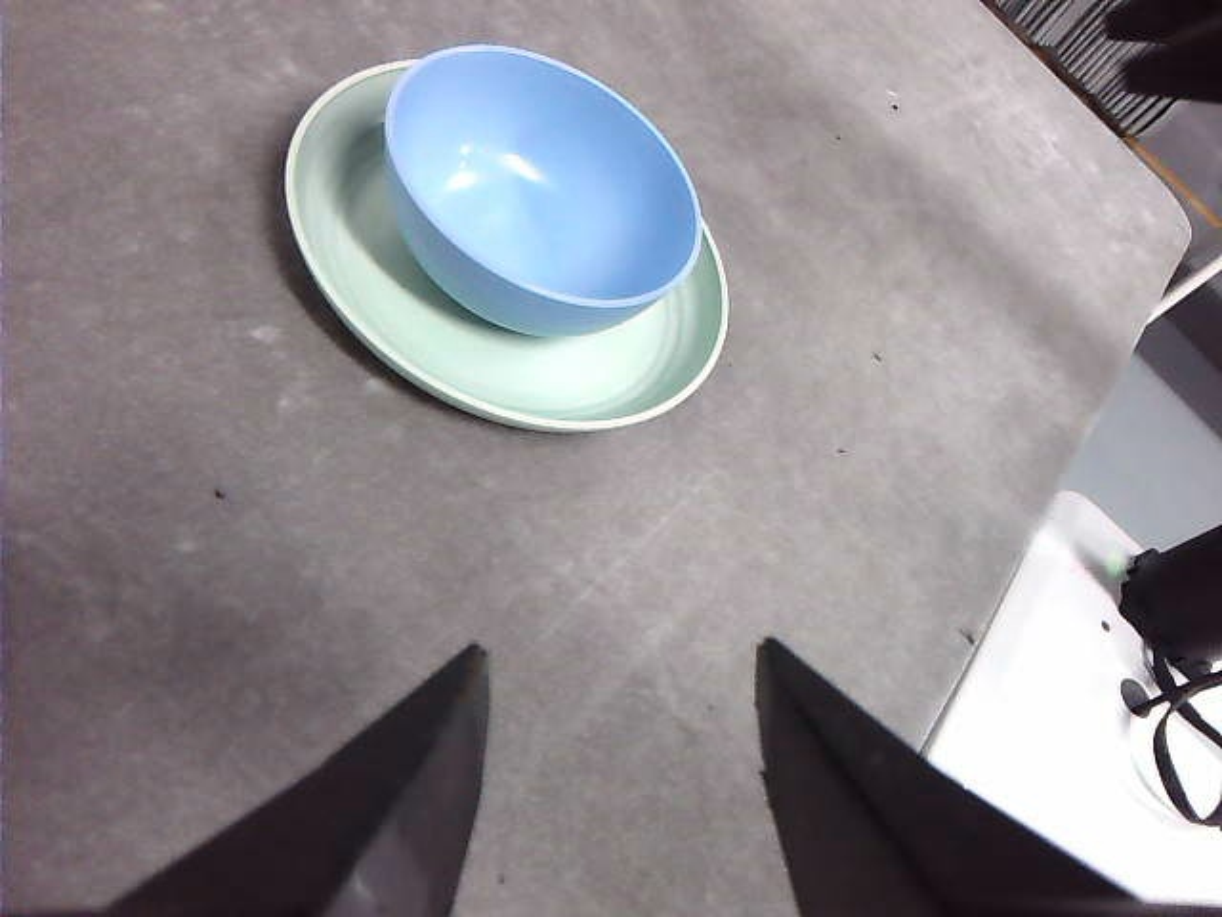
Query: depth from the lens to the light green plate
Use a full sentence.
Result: From the lens, the light green plate is about 0.357 m away.
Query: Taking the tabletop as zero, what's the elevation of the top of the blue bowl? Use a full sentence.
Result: Measured up from the tabletop, the highest point of the blue bowl is at 0.058 m.
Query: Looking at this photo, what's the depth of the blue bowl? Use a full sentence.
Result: In camera coordinates, the blue bowl has a depth of 0.416 m.
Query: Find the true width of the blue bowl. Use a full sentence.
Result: The breadth of the blue bowl is about 0.131 m.
